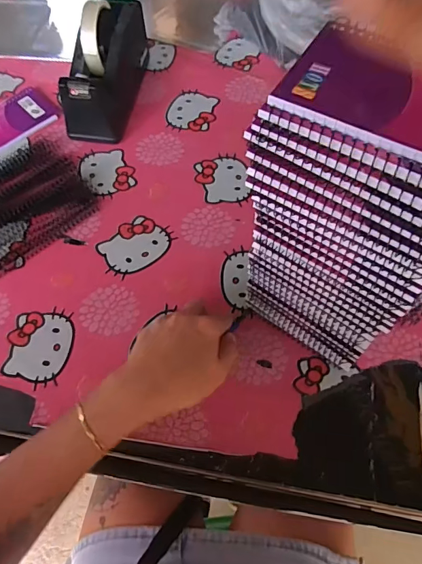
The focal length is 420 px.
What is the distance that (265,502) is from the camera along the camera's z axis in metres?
0.41

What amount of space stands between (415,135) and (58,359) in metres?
0.39

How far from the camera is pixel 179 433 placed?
1.356ft

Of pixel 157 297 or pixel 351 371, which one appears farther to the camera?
pixel 157 297

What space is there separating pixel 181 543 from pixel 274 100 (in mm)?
509

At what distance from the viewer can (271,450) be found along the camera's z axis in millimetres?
403

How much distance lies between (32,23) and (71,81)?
0.39 meters

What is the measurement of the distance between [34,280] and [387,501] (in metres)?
0.44

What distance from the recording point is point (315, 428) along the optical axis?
414mm

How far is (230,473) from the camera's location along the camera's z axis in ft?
1.30

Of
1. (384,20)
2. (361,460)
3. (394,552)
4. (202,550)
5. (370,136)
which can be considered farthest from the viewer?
(394,552)

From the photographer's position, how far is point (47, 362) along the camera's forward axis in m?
0.45

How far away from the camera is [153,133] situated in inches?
24.31

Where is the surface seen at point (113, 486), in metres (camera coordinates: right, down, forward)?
(-0.134, 0.281, 0.565)

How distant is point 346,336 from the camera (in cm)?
37.4

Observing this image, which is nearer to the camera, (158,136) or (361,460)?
(361,460)

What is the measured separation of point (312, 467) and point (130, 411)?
0.19 meters

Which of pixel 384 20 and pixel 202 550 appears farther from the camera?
pixel 202 550

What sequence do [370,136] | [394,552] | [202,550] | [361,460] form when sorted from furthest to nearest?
[394,552], [202,550], [361,460], [370,136]

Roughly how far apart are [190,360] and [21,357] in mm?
221

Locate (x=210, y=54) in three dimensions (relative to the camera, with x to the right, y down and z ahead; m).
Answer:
(-0.001, -0.378, 0.706)

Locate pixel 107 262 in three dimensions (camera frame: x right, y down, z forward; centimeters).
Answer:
(-12.7, -2.4, 51.0)

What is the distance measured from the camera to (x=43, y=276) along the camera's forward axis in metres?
0.50
